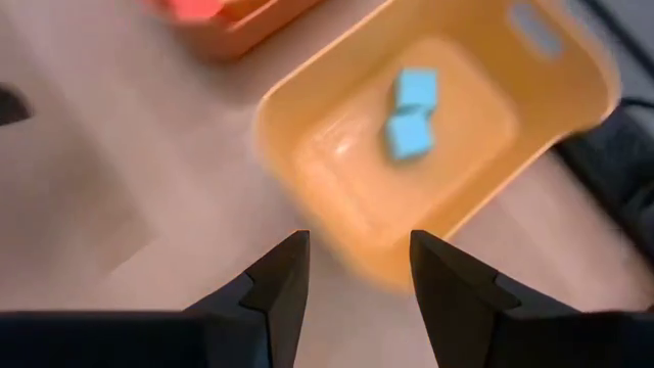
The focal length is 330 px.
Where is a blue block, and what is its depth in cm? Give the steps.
Location: (410, 136)
Edge pixels: (404, 114), (414, 157)
Apparent span = √((414 − 404)² + (157 − 114)²) = 44 px
Real span ≈ 3.2 cm
Depth = focal length × real span ÷ apparent span = 330 × 3.2 ÷ 44 = 24.0 cm
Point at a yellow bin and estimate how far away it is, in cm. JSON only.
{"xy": [529, 91], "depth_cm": 24.9}
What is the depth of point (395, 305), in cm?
25.4
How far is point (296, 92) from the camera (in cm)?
20.5
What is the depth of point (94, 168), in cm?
25.8
